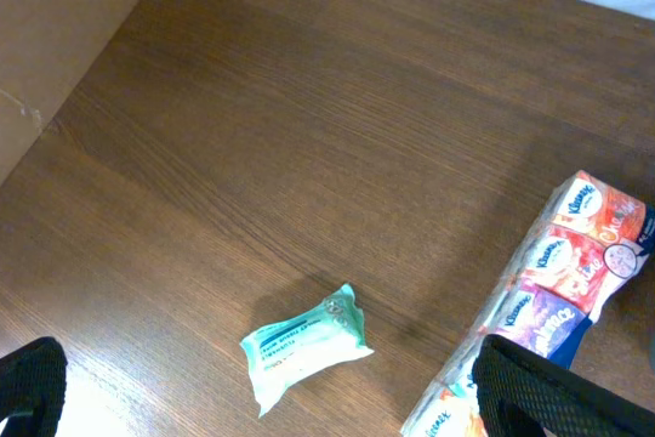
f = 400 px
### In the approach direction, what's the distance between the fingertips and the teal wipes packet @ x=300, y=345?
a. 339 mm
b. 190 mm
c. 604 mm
b.

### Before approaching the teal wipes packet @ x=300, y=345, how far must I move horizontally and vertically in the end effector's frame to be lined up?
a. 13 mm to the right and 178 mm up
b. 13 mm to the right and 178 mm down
b.

